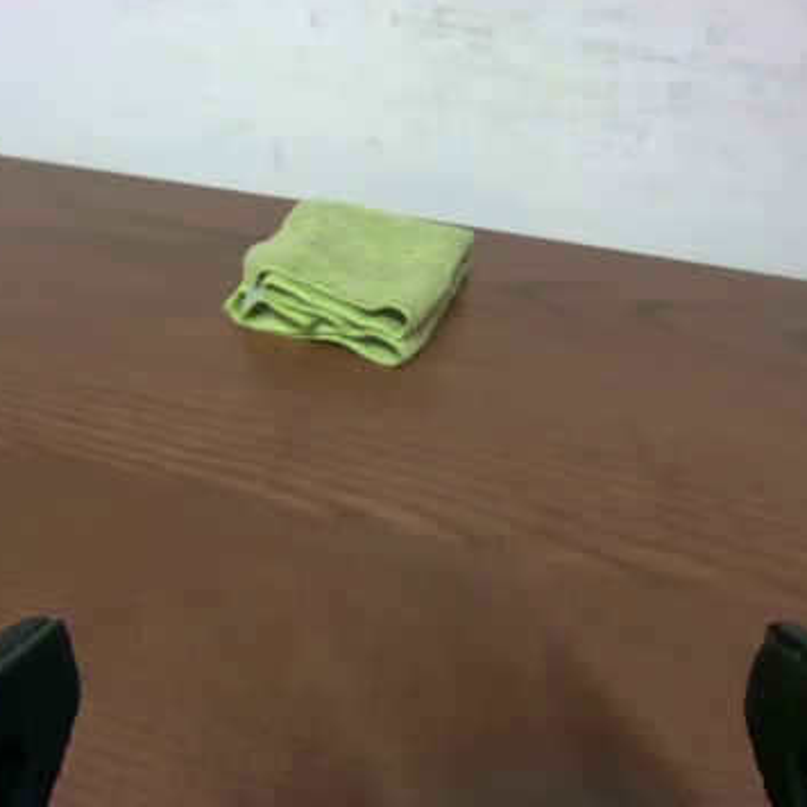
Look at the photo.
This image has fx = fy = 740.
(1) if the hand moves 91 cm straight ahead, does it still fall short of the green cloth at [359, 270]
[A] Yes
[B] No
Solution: [B] No
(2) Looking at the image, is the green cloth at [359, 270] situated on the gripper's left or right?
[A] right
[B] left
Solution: [B] left
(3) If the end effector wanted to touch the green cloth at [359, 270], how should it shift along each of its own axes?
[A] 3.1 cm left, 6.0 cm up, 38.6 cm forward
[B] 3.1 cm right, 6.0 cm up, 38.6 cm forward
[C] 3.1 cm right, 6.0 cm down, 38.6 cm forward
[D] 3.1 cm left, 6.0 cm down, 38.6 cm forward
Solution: [D] 3.1 cm left, 6.0 cm down, 38.6 cm forward
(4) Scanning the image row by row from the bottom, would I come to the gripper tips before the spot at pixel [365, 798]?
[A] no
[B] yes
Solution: [A] no
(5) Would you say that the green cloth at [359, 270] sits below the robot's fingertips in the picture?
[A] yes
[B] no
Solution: [B] no
